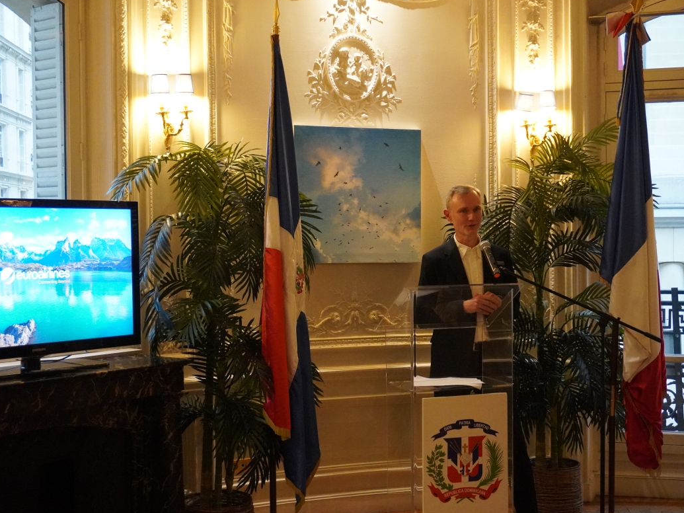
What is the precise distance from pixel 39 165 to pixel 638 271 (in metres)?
3.12

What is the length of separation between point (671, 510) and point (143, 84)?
3.99 m

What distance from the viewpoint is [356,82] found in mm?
4267

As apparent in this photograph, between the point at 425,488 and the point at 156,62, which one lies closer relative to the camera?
the point at 425,488

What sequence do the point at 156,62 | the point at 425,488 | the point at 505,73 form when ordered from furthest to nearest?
the point at 505,73, the point at 156,62, the point at 425,488

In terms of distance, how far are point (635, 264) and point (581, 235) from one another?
351 millimetres

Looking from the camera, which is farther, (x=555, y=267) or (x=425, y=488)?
(x=555, y=267)

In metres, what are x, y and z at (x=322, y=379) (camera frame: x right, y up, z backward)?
(-0.12, -0.72, -4.08)

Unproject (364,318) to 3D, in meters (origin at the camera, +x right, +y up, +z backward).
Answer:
(0.14, -0.38, -4.29)

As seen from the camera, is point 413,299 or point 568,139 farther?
point 568,139

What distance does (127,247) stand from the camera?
3111mm

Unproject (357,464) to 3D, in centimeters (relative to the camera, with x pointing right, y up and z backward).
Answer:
(9, -125, -422)

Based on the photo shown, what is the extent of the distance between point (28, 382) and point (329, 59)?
8.51ft

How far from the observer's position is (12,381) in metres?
2.54

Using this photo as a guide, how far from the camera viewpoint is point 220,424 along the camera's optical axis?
3.18m

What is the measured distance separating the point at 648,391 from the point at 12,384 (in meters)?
3.03

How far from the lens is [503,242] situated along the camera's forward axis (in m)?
3.91

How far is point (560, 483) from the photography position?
12.9ft

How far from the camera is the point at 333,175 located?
4183mm

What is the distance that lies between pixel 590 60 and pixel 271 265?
2.78m

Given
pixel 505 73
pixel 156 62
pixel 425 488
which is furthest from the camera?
pixel 505 73

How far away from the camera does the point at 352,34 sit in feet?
14.0

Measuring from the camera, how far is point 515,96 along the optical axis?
4.43 m
